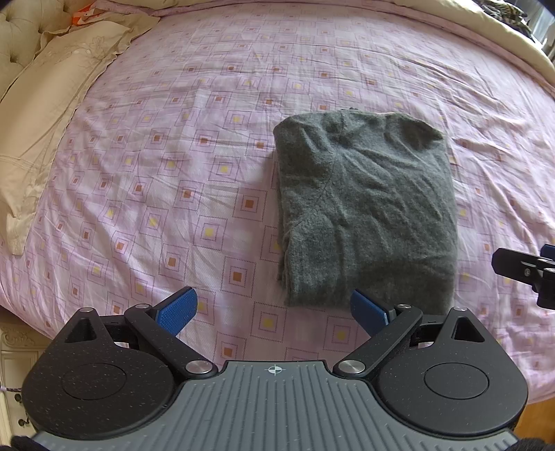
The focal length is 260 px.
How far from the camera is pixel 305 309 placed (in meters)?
0.266

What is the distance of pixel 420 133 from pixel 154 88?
456mm

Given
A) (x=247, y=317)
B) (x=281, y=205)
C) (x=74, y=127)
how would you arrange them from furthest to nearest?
(x=74, y=127), (x=281, y=205), (x=247, y=317)

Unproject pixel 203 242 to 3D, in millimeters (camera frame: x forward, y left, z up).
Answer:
(294, 84, -12)

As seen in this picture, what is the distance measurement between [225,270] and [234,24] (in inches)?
22.29

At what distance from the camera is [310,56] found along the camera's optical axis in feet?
1.302

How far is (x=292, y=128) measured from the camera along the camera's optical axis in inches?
10.96

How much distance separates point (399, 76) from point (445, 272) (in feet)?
1.195

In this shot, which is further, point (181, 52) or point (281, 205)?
point (181, 52)

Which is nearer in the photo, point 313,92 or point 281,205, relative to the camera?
point 281,205

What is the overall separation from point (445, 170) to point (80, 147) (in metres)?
0.600

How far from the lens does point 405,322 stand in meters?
0.080

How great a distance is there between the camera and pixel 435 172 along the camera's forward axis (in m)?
0.260

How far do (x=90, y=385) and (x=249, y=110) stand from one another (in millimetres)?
382

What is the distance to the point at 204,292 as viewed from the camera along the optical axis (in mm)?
278

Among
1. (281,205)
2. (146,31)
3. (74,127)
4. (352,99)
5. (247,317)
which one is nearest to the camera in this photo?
(247,317)

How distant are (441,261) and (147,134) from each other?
436mm

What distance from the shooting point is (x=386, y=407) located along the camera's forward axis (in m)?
0.045

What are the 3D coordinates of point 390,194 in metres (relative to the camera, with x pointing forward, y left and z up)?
(0.253, -0.121, 0.039)

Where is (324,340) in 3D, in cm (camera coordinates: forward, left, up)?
(25.6, -5.2, -11.5)

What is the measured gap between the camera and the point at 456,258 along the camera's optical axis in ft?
0.762

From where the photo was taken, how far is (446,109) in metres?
0.347

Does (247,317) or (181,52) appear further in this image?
(181,52)
